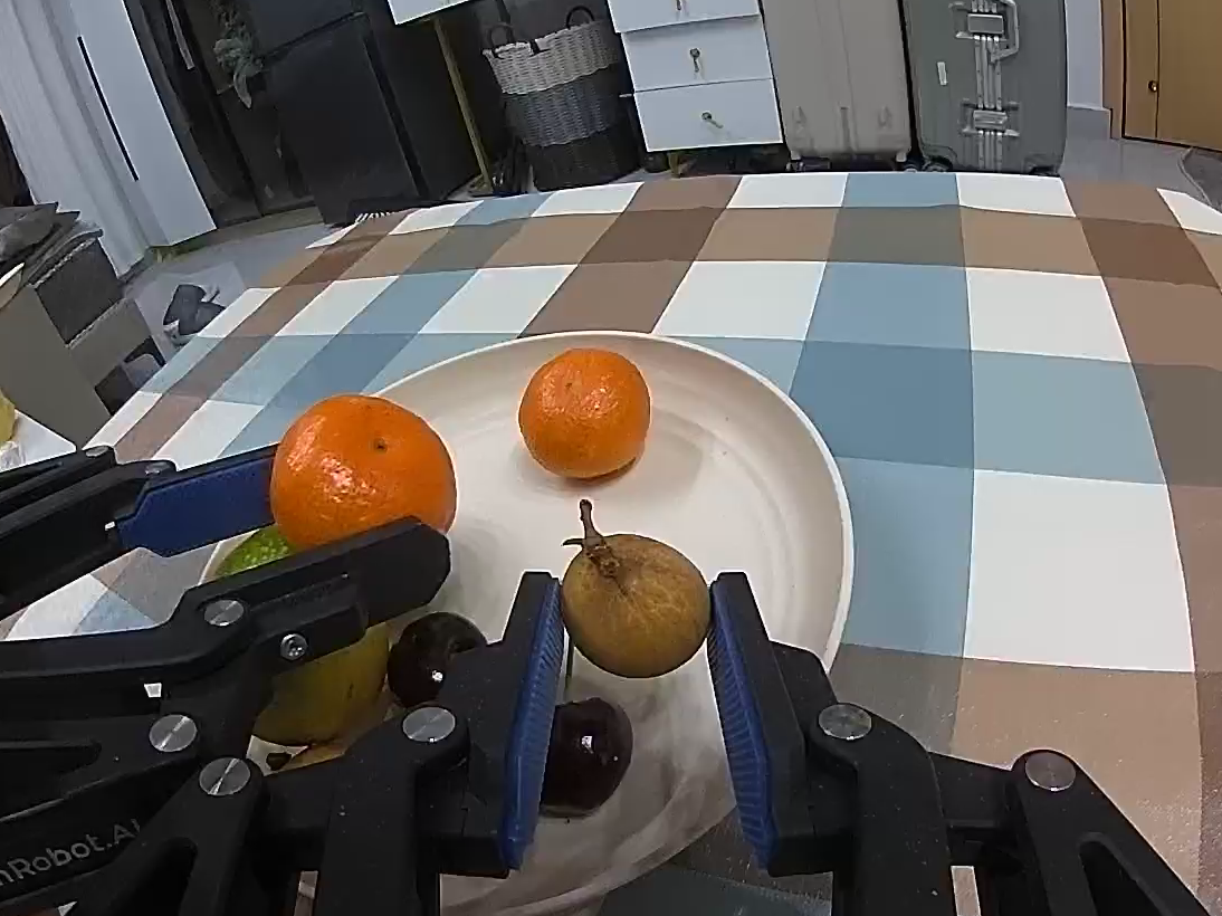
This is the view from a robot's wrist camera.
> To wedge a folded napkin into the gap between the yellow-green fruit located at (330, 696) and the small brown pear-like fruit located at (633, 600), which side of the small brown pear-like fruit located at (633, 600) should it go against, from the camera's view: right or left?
Left.
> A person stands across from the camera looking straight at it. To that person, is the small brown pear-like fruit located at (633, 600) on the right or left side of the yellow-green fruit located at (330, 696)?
Left.
